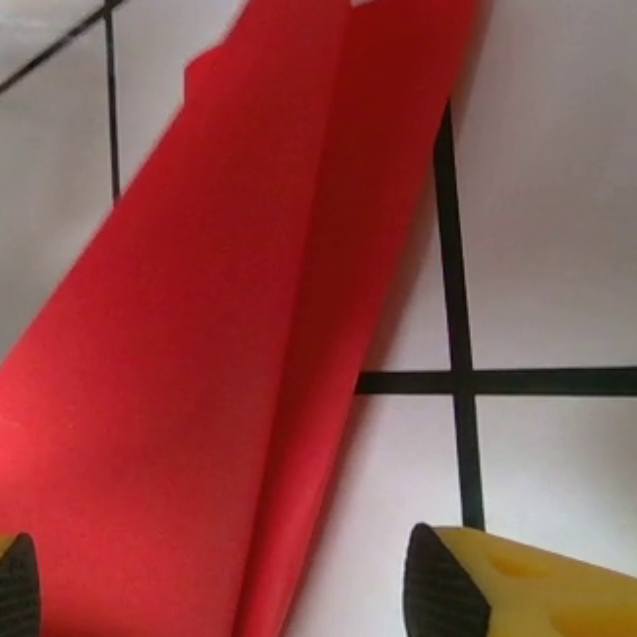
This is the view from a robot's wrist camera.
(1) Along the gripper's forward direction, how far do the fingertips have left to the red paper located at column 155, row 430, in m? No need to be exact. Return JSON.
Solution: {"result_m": 0.04}
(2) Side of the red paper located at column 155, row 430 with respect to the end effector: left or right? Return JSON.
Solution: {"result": "left"}
